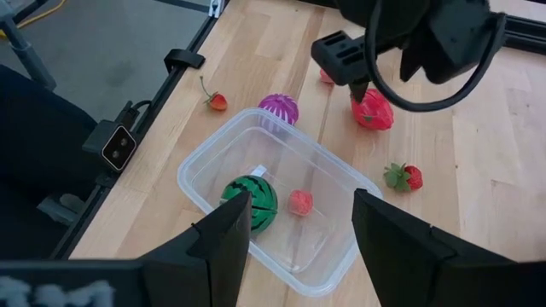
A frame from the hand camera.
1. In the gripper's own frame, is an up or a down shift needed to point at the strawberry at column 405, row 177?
down
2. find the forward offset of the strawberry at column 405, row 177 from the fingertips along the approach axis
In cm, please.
around 20.7 cm
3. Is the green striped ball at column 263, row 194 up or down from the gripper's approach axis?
down
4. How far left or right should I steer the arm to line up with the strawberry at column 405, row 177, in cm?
14.9 cm to the right
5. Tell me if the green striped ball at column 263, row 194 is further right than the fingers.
no
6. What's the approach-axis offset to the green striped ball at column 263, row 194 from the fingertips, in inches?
around 5.7 in
